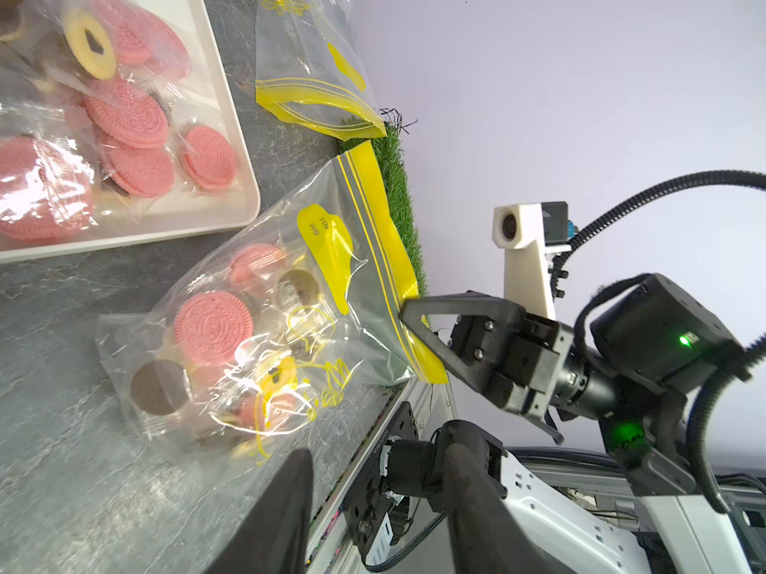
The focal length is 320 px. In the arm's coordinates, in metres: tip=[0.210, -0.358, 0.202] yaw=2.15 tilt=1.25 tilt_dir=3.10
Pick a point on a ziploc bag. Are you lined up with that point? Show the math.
Ziploc bag: at (258, 349)
Spot straight below the gripper: (86, 451)
Offset right in the image ≈ 0.031 m
Offset up in the image ≈ 0.049 m
Image right, in the arm's axes = (cos(yaw), sin(yaw)) = (cos(2.15), sin(2.15)) = (-0.547, 0.837)
Image up, in the arm's axes = (-sin(yaw), cos(yaw)) = (-0.837, -0.547)
Move = offset right · image right + offset up · image up = 0.031 · (-0.547, 0.837) + 0.049 · (-0.837, -0.547) = (-0.058, -0.001) m
Target = tip + move = (0.210, -0.358) + (-0.058, -0.001) = (0.152, -0.359) m
Length of the move = √((-0.058)² + (-0.001)²) = 0.058 m
Lined up (within 0.02 m)? 0.058 ≥ 0.02, so no
